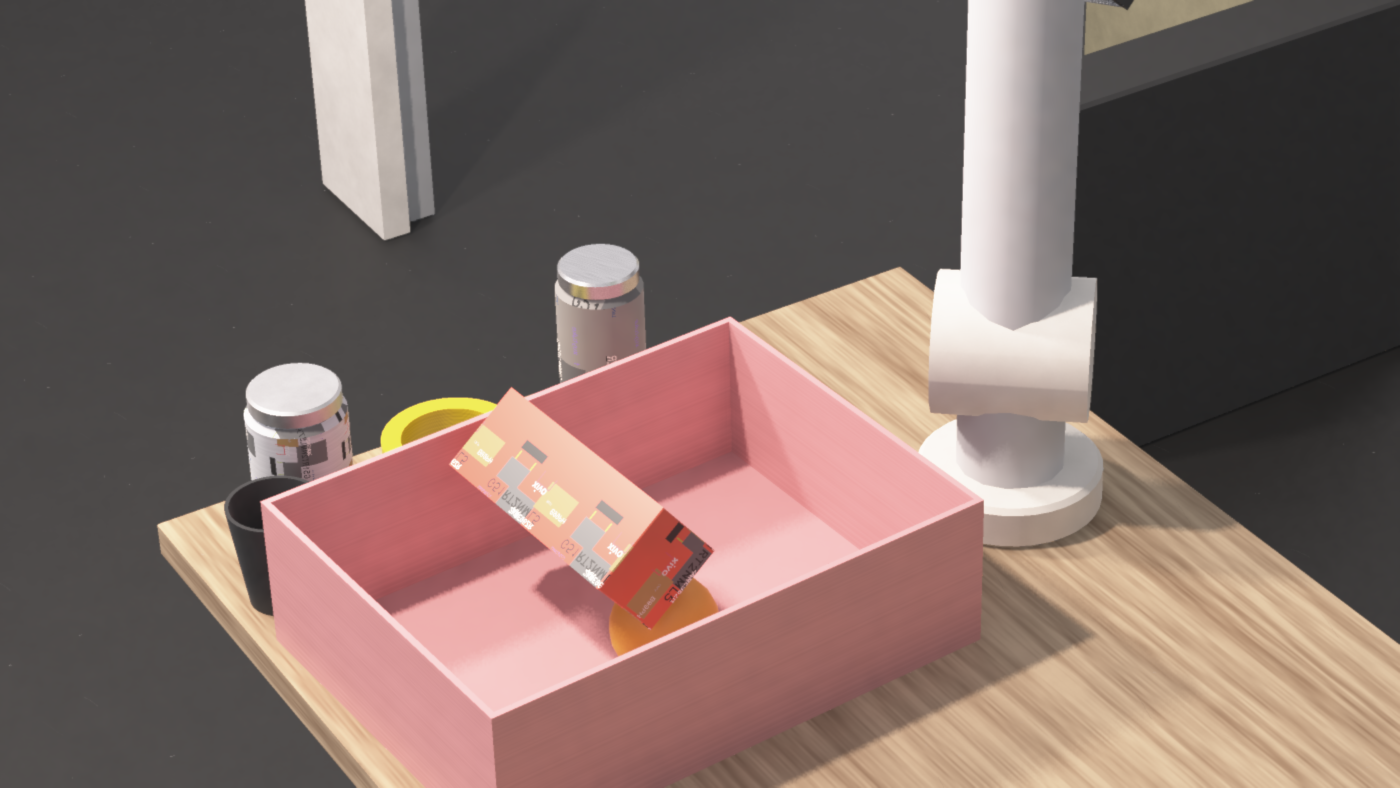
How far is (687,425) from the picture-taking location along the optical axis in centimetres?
255.7

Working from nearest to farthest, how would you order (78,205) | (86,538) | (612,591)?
(612,591), (86,538), (78,205)

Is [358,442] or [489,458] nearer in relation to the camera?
[489,458]

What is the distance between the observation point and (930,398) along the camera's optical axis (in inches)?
96.40

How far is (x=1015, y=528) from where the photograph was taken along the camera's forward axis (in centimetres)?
247.5

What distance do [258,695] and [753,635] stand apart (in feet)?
4.150

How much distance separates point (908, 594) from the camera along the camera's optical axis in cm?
233.0

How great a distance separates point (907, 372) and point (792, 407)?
217 mm

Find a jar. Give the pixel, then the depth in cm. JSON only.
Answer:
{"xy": [598, 309], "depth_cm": 255.9}

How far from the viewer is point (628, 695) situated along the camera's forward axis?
2209mm

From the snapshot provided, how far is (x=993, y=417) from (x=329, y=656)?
20.10 inches

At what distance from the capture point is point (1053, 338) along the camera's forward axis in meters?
2.416

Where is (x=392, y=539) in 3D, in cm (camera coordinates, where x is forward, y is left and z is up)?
(243.3, 22.0, -10.4)

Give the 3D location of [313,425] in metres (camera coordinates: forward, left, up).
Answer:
(2.446, 0.279, -0.023)

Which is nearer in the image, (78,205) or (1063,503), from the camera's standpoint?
(1063,503)

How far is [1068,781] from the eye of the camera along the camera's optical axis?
89.17 inches

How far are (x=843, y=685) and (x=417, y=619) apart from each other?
1.044 feet

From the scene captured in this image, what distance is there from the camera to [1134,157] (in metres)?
3.529
